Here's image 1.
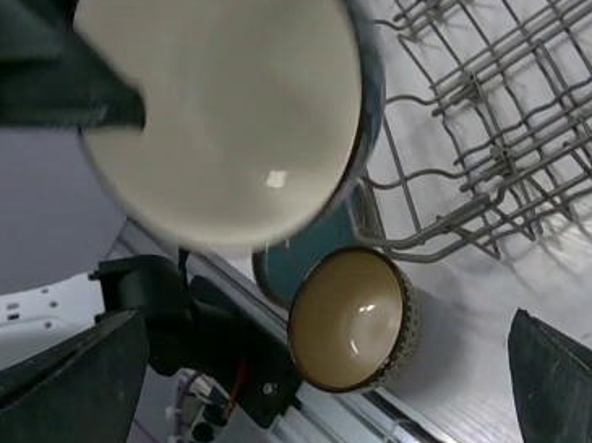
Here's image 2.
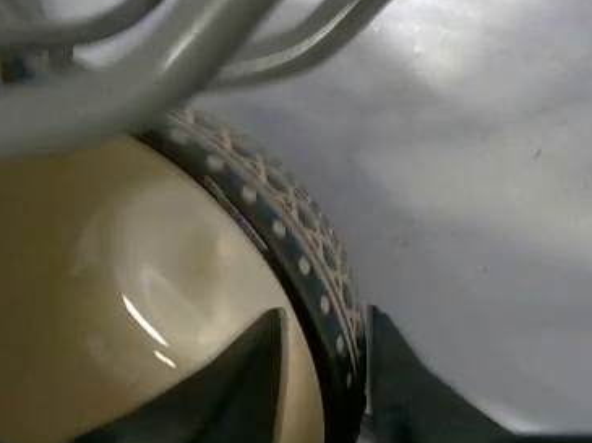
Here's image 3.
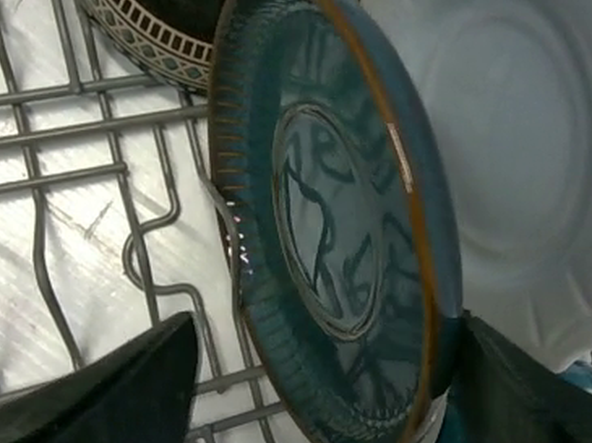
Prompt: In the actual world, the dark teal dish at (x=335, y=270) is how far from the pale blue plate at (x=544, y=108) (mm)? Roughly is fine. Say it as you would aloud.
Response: seventy-five millimetres

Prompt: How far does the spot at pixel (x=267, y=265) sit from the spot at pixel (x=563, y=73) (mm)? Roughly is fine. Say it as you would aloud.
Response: one hundred sixteen millimetres

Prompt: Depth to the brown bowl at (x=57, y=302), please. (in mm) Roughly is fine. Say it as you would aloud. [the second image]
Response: one hundred seventy-one millimetres

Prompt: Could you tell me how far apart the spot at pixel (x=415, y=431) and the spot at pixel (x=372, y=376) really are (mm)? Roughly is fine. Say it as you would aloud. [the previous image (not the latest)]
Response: twenty-seven millimetres

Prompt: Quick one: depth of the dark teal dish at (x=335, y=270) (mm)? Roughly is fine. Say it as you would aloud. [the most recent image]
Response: one hundred eighty-eight millimetres

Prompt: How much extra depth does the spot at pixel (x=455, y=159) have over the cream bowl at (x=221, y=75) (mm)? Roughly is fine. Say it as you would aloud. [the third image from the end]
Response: two hundred seventy-five millimetres

